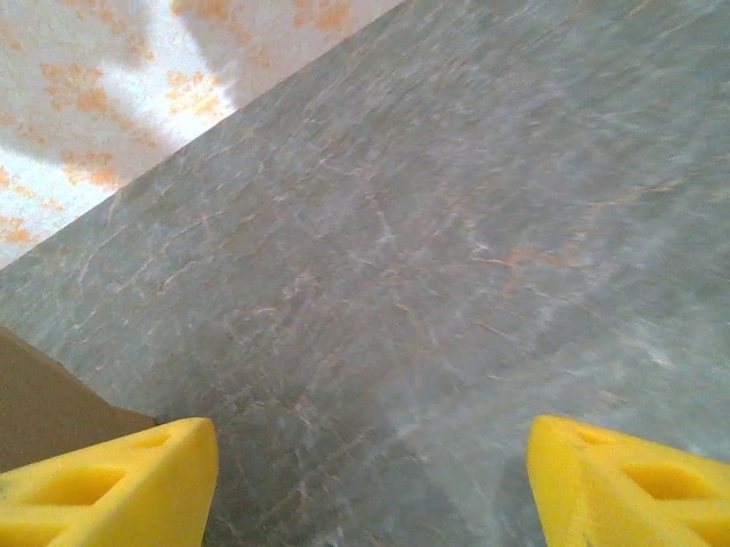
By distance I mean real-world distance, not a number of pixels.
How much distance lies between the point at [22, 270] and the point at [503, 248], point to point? 54.9cm
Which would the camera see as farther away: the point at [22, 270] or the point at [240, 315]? the point at [22, 270]
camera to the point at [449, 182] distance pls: 28.2cm
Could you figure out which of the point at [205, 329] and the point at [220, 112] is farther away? the point at [220, 112]
